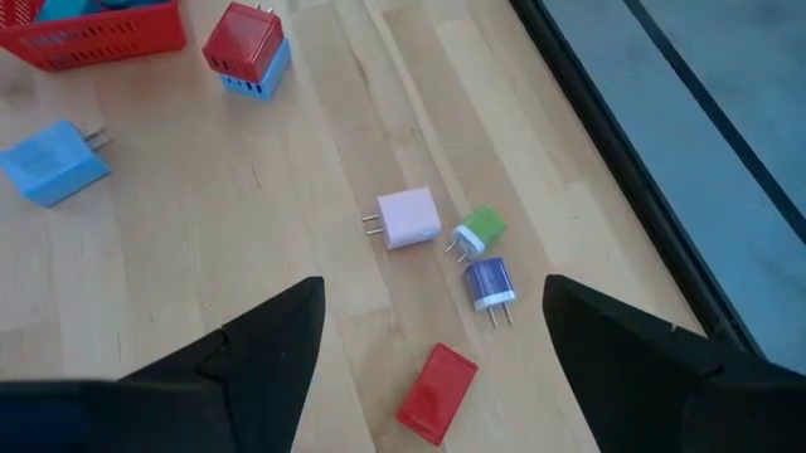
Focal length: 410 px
If the goal is to get the blue charger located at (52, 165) farther from the photo's vertical midline, should I tap its right or left side? Answer in JSON. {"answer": "right"}
Poking the red block located at (426, 413) so it drifts toward the blue charger: left or right side, as the camera sees it? Answer in JSON. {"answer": "right"}
If a scanner read this picture from top to bottom, which of the red block located at (426, 413) or the blue charger would get scanned first? Answer in JSON. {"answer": "the blue charger"}
